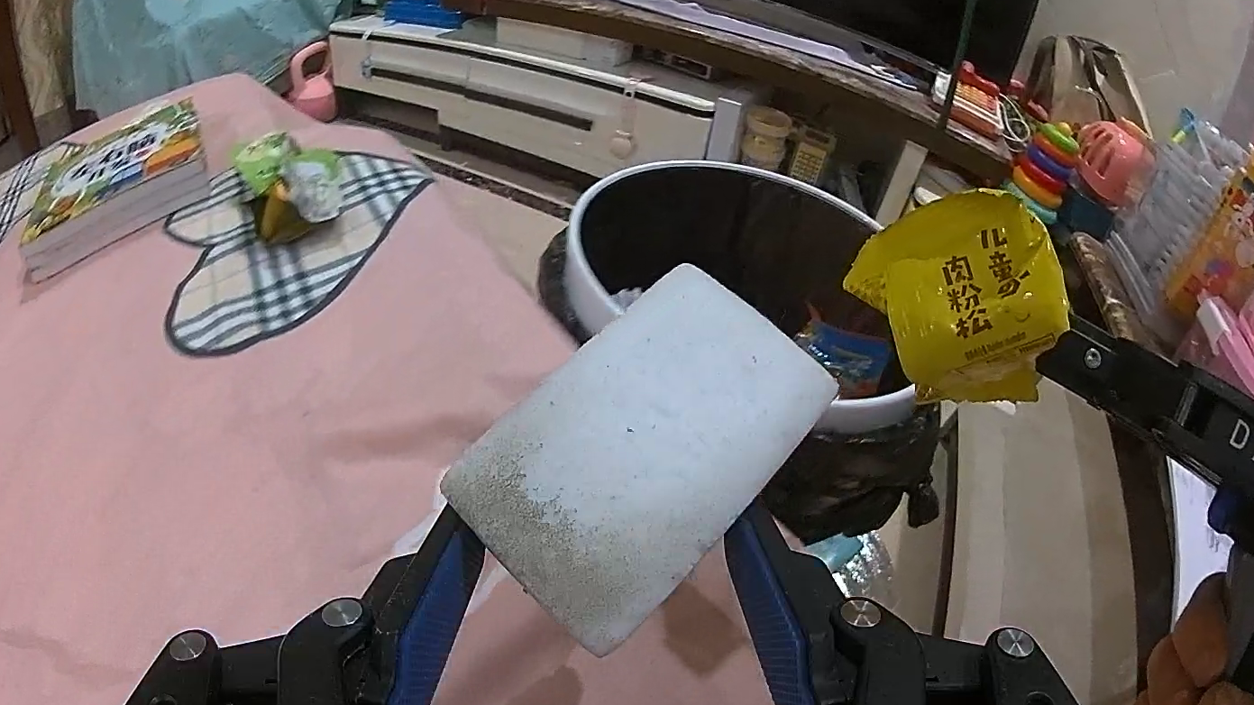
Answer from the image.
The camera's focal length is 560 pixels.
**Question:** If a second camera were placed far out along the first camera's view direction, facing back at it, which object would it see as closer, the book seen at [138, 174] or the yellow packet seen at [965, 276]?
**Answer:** The book.

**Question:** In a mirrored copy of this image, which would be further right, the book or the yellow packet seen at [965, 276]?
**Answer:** The book.

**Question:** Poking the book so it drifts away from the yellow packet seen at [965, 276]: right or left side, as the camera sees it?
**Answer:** Right.

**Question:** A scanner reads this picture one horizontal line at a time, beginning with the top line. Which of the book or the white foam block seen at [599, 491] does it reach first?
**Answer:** The book.

